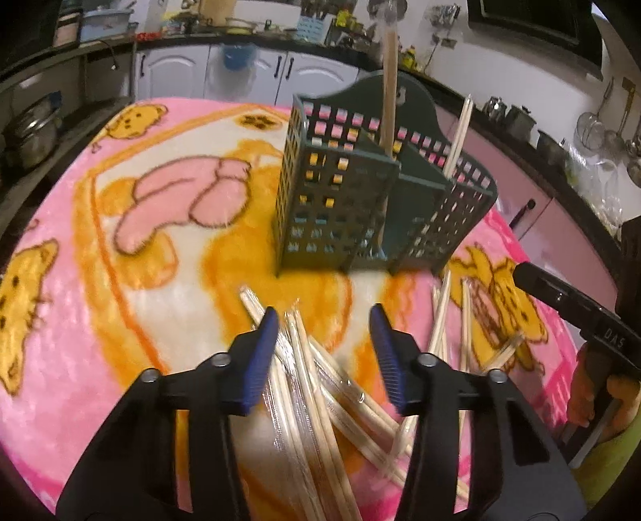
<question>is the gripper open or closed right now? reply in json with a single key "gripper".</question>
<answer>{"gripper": "open"}</answer>
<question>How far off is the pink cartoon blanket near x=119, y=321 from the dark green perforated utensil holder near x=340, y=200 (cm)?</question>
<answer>17.6 cm.</answer>
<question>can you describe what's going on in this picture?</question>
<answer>a gripper with two black jaws is reaching over a table covered with a pink and yellow cartoon cloth, where several pairs of chopsticks are lying loose. a dark green perforated holder sits behind them with a few sticks already in it. there's a kitchen with counters, cabinets and hanging utensils in the background, and a person's hand is holding a similar black device on the right.</answer>
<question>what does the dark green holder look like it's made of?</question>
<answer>plastic</answer>
